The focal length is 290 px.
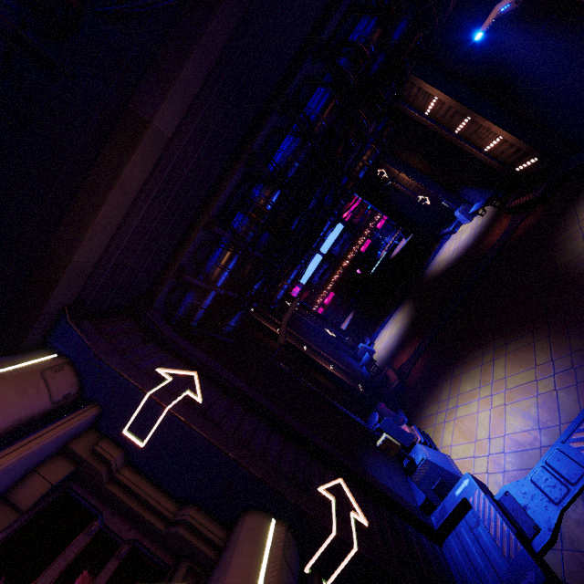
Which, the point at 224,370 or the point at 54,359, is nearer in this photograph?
the point at 54,359

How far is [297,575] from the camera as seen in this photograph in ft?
14.4

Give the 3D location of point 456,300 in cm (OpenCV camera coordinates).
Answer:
(780, 41, 1384)

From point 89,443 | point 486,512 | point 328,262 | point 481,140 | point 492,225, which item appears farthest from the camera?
point 328,262

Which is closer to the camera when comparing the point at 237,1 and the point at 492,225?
the point at 237,1

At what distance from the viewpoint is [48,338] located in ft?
17.0

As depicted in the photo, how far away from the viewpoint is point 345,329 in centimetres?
3700

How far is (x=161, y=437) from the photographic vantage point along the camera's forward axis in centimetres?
503

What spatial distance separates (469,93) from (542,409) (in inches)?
491

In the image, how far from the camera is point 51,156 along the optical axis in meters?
4.80

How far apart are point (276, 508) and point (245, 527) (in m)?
0.56

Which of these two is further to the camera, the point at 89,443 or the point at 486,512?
the point at 486,512

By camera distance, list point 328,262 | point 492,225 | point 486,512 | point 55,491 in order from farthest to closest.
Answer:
point 328,262 > point 492,225 > point 486,512 > point 55,491

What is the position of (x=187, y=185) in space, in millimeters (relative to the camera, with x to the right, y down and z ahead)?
(-2222, -2261, 6211)

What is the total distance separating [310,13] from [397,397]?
531 inches

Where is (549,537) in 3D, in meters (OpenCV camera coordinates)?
(4.40, 4.20, 4.99)

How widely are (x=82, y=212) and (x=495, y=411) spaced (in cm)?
1038

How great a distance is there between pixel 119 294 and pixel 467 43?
14.5m

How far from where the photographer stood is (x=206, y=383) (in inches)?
268

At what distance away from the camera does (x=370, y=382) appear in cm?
1733

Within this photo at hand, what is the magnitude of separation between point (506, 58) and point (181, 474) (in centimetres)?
1585

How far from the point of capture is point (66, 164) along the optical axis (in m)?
4.75

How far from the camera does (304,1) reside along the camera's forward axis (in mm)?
5910
